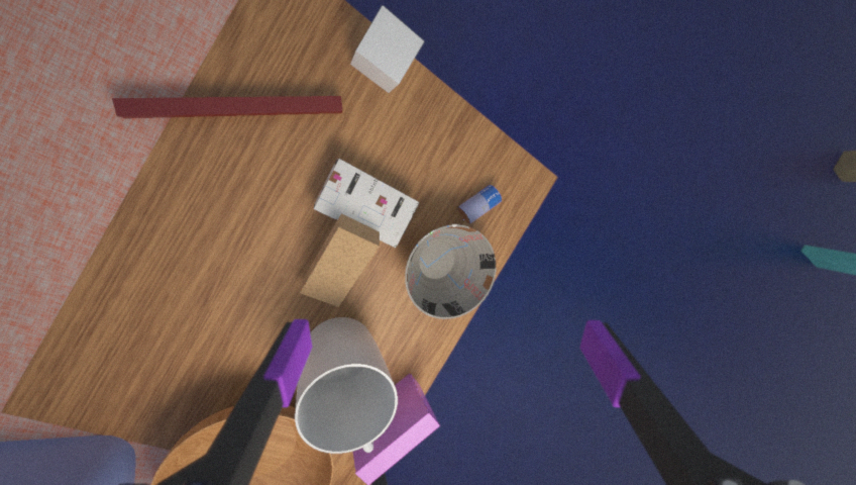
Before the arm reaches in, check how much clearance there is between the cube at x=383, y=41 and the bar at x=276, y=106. 36 millimetres
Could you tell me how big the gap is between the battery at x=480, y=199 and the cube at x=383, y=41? 152 millimetres
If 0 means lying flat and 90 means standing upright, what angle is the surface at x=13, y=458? 90°
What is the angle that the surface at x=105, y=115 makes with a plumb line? 90°
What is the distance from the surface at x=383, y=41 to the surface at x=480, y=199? 198 millimetres
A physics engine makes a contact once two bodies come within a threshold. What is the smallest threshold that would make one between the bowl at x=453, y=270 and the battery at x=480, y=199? 19 millimetres
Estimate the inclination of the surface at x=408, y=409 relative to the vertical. 0°
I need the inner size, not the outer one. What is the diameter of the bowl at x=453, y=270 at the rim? 108 millimetres
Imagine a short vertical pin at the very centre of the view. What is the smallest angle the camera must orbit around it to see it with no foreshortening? 67°
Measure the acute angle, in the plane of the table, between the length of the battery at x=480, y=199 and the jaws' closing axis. 32°
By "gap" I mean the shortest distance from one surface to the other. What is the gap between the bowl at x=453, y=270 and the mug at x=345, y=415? 61 millimetres
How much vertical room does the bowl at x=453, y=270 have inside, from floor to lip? 52 millimetres
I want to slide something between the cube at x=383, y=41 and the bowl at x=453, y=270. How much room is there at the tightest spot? 150 millimetres
